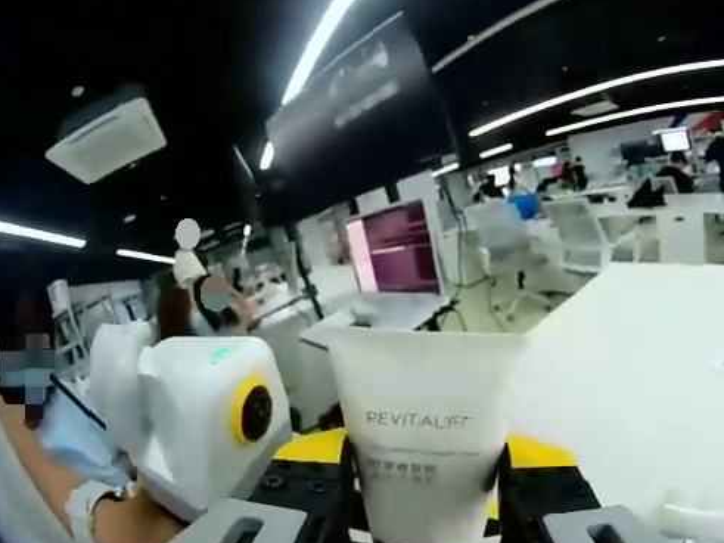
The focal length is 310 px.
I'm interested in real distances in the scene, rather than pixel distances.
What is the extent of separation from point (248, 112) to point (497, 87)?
10.280 feet

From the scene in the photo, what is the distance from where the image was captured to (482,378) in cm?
8.1

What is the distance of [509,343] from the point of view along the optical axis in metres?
0.080

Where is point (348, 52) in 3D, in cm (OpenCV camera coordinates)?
(-5.3, -49.6, 58.2)

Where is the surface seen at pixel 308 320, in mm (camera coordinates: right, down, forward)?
(-304, 274, 1734)

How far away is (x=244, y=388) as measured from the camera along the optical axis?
99 mm

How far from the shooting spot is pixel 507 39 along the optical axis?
7.602 feet

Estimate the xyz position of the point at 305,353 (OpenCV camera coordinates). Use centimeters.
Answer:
(-33.0, 46.0, 172.8)

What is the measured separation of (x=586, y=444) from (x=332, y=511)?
0.411 meters

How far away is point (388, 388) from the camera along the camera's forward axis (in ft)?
0.289

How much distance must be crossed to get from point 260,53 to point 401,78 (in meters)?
2.237

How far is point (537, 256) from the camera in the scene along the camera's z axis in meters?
2.351

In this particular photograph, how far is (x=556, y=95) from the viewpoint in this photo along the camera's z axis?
3.448 metres

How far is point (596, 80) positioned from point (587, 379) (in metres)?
4.793

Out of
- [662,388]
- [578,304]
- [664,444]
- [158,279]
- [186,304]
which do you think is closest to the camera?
[664,444]

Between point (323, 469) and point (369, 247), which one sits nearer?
point (323, 469)

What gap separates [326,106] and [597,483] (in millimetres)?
882

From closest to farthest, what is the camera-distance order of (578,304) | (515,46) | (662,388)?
(662,388) → (578,304) → (515,46)

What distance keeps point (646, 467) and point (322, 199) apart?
0.889 meters

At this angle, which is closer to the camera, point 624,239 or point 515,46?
point 624,239

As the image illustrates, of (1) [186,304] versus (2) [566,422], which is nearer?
(2) [566,422]

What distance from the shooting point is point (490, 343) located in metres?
0.081

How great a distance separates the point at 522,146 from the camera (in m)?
4.603
